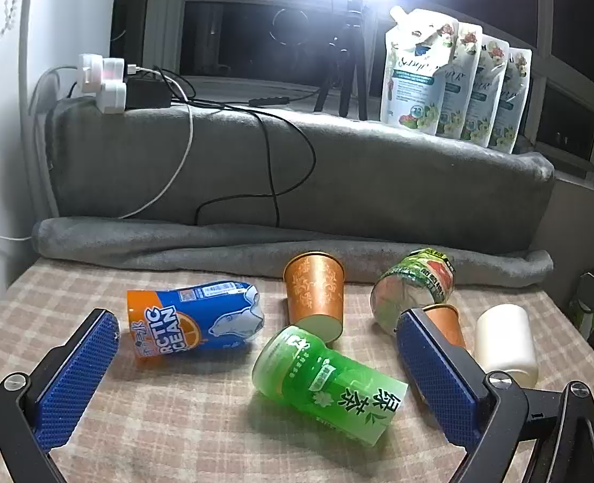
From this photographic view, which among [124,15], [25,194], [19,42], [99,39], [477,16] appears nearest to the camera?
[19,42]

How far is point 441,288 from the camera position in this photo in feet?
1.10

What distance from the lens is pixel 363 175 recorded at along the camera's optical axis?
1.407 feet

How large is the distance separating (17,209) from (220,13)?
0.97 meters

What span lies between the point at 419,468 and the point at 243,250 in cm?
32.5

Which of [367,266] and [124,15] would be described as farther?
[124,15]

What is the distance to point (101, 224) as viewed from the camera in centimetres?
38.9

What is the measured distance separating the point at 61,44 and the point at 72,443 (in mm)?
574

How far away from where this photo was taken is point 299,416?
0.26m

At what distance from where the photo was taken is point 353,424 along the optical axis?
22.2cm

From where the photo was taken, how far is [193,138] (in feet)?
1.26

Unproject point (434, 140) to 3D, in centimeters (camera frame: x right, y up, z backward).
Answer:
(20.1, 14.0, -43.2)

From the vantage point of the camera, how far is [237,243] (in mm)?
430

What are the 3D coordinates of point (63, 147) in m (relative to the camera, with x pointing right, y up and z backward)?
(-0.322, 0.126, -0.360)

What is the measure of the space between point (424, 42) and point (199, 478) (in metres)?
0.64

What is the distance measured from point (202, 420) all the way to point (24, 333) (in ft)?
0.71

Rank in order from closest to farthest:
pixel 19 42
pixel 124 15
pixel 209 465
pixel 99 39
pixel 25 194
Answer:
pixel 209 465 < pixel 19 42 < pixel 25 194 < pixel 99 39 < pixel 124 15

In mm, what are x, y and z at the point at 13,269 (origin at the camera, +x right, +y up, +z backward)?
(-423, -54, -363)

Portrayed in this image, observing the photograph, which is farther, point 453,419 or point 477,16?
point 477,16

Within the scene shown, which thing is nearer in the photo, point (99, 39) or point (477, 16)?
point (99, 39)

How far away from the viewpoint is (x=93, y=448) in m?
0.18

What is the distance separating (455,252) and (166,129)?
441mm

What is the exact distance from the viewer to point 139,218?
42.8 cm
